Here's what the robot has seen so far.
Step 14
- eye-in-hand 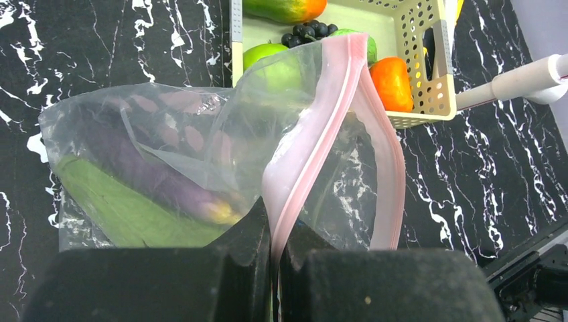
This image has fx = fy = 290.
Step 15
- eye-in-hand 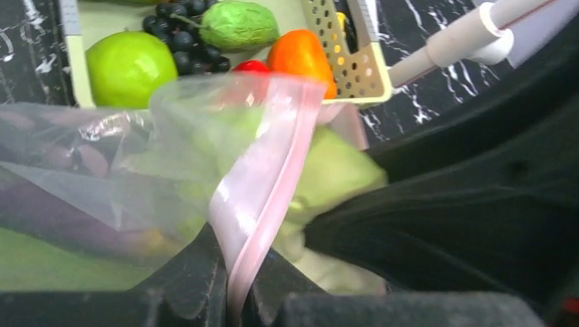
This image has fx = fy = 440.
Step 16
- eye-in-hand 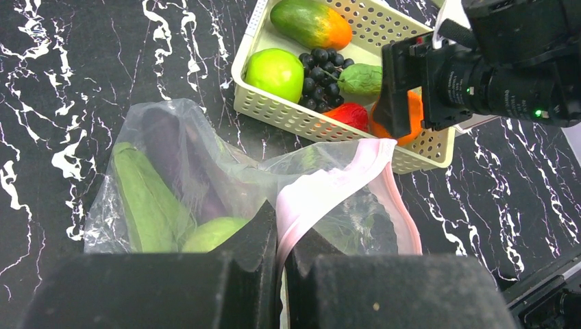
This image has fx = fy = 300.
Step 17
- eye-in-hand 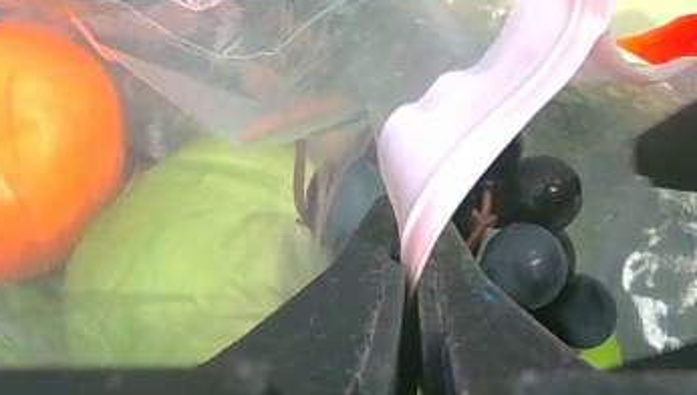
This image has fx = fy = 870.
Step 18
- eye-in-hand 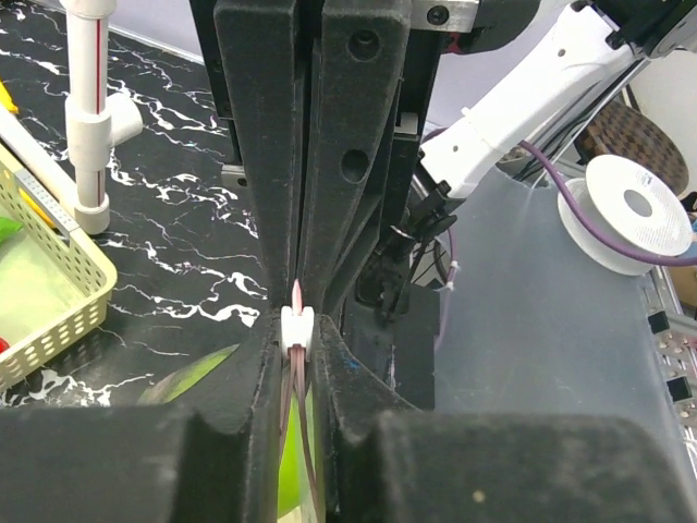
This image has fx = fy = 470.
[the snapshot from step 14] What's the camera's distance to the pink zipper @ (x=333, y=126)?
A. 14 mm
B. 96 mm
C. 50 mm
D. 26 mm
B. 96 mm
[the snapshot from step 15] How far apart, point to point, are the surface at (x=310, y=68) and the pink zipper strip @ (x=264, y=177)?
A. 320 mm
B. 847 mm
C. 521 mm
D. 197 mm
A. 320 mm
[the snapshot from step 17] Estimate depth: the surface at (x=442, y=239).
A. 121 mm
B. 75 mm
A. 121 mm
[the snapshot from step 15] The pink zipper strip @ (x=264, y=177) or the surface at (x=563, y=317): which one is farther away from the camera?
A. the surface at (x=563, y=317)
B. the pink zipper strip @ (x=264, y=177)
A. the surface at (x=563, y=317)
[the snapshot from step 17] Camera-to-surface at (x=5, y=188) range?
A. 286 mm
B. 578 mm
A. 286 mm
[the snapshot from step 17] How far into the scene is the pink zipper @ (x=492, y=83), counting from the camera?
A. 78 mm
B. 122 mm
B. 122 mm
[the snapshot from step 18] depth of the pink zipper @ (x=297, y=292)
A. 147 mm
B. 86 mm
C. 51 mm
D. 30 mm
A. 147 mm
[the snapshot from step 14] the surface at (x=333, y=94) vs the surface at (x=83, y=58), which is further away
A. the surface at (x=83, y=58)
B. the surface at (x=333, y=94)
A. the surface at (x=83, y=58)
